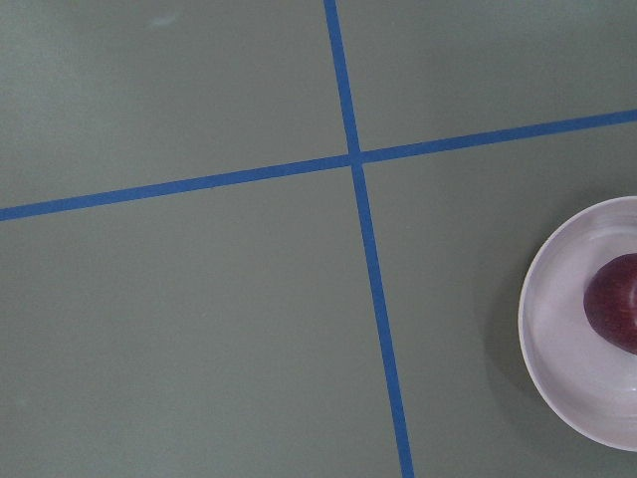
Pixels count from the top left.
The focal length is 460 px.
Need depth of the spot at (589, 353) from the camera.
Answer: 38 cm.
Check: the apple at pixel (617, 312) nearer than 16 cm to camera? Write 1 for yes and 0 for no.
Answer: 0
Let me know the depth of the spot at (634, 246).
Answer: Approximately 38 cm.
